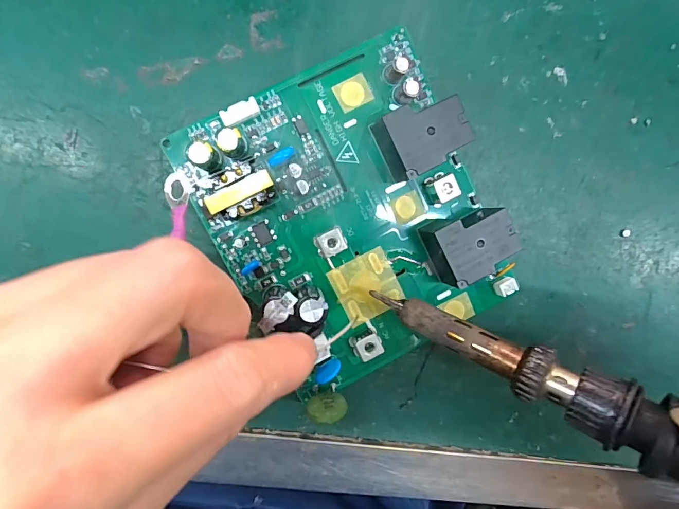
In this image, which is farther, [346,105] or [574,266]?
[574,266]

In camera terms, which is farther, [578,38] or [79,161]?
[578,38]

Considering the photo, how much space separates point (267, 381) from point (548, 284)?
0.154 metres

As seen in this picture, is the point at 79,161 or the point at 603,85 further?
the point at 603,85

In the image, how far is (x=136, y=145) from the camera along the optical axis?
0.167m

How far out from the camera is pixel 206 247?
0.173m

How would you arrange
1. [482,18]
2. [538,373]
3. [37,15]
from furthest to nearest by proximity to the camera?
[482,18] → [37,15] → [538,373]

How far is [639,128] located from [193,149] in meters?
0.202

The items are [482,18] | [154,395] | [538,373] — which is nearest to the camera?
[154,395]

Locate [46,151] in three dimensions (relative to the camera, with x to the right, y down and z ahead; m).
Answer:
(-0.117, -0.041, 0.163)

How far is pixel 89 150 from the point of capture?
165 mm

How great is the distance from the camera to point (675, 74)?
19.6cm

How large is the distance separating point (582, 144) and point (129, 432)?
0.692 ft

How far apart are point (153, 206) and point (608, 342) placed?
0.223m

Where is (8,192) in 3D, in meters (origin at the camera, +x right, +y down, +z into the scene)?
(-0.132, -0.025, 0.163)

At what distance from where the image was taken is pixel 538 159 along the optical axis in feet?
0.628

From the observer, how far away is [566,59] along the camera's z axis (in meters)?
0.188

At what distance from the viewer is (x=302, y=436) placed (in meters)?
0.185

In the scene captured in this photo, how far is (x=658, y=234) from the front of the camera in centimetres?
20.1

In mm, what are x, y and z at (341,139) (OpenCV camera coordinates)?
(1, -49, 174)

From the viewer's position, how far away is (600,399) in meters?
0.114

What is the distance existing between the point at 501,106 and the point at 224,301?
0.155 metres
